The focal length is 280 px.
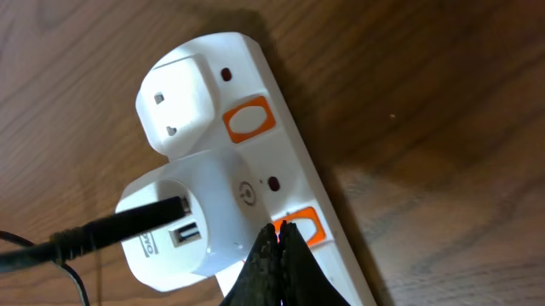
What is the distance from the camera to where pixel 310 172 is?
0.129 metres

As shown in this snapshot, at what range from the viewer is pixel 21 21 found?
0.800 feet

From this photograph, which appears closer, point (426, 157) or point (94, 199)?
point (426, 157)

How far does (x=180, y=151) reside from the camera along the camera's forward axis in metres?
0.141

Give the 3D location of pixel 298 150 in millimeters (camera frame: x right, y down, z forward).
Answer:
(13, 0, 128)

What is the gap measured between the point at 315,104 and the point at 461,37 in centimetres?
6.5

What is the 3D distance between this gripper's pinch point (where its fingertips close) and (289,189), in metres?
0.036

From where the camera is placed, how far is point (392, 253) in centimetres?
12.8

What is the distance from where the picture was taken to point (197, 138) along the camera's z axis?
0.449ft

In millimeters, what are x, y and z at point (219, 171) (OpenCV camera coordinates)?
(-19, 7, 102)

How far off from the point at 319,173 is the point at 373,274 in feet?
0.180

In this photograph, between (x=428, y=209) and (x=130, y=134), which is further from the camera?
(x=130, y=134)

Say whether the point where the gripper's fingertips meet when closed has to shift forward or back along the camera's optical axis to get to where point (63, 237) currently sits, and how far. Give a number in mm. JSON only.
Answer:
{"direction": "back", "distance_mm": 19}

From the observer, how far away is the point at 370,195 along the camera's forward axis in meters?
0.130

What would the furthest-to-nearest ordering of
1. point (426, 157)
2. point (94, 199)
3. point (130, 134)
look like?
point (94, 199), point (130, 134), point (426, 157)

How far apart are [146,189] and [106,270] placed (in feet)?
0.545

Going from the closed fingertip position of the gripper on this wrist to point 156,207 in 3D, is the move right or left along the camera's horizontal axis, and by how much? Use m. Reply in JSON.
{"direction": "left", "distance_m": 0.037}

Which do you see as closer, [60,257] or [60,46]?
[60,257]

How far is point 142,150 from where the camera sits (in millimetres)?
194

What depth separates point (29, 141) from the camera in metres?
0.257

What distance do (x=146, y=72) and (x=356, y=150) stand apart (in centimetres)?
14.6

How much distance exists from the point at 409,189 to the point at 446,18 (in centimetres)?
7.3

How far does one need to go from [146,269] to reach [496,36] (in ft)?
0.552

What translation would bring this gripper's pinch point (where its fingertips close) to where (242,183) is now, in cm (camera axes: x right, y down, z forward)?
(-1.0, -2.3, 1.0)

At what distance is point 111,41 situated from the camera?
0.198 m

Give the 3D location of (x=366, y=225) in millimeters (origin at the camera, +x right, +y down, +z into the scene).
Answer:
(46, 36, 132)

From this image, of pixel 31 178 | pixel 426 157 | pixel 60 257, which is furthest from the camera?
pixel 31 178
